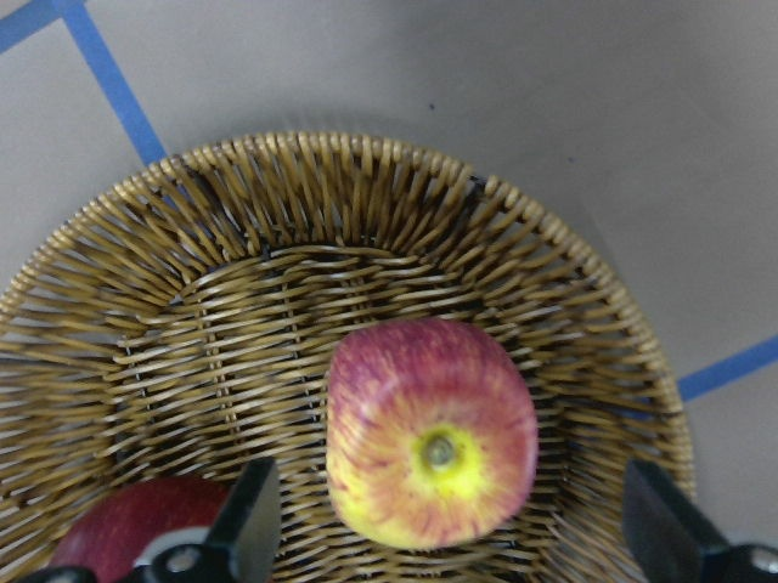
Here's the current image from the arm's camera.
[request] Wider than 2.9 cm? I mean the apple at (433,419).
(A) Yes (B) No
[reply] (A)
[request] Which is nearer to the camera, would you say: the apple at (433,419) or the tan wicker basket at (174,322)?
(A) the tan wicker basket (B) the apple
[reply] (B)
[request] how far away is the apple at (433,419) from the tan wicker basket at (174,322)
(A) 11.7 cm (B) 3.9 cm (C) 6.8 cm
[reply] (A)
